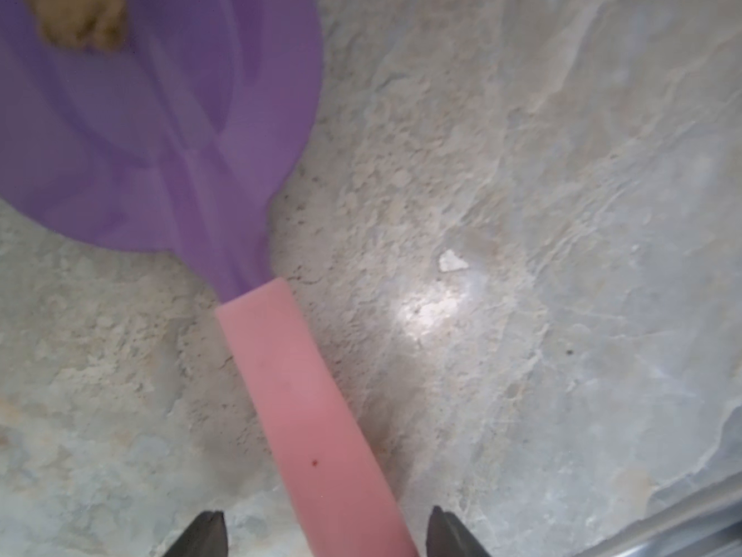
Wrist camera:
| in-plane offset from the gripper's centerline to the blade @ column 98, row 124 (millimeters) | left 48, then up 86 |
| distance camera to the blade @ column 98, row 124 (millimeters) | 78 |
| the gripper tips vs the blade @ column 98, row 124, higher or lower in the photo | lower |
